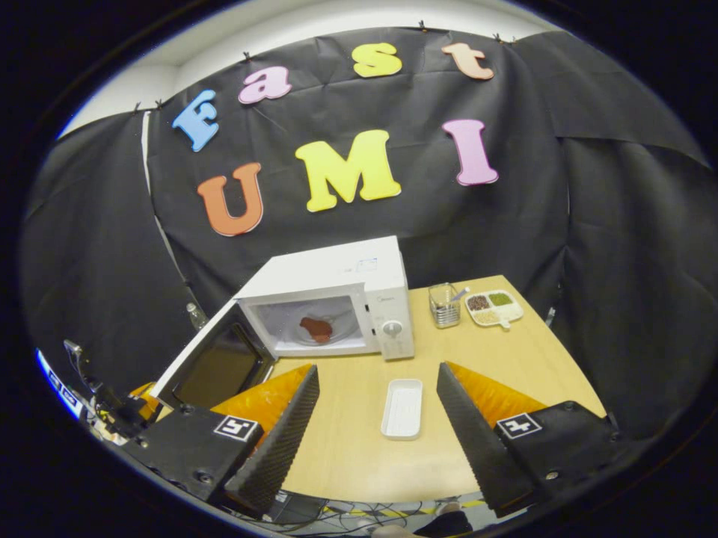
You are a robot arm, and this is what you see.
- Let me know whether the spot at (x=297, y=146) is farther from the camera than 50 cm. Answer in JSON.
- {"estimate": true}
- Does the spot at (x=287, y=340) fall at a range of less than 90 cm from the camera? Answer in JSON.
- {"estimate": true}
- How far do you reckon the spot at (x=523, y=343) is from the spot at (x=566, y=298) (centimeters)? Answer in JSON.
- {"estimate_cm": 74.4}
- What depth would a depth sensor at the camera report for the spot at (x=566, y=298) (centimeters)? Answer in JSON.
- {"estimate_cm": 86.3}
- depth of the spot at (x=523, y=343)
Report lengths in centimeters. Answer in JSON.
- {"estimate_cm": 48.2}
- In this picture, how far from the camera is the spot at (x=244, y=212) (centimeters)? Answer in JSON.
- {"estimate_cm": 89.0}
